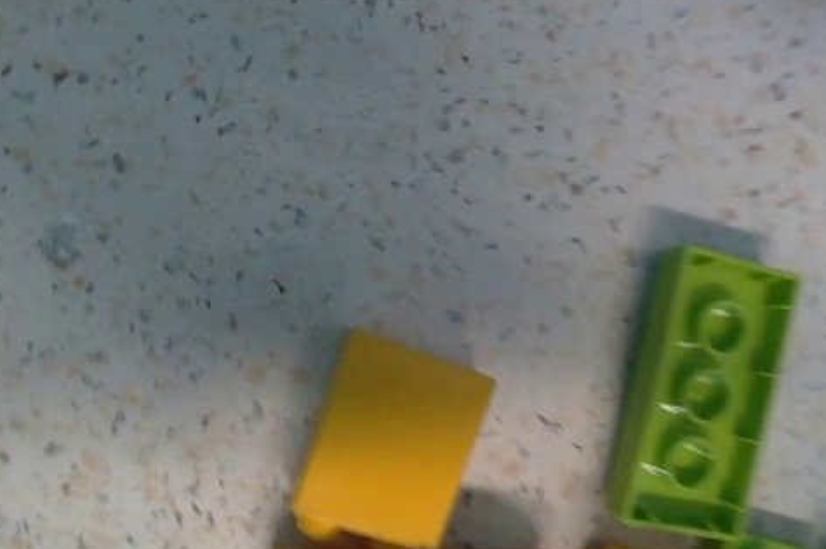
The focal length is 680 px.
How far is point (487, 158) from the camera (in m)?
0.15
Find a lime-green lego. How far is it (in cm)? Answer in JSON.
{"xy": [720, 313], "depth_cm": 15.6}
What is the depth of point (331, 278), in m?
0.14
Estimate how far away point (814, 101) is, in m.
0.17
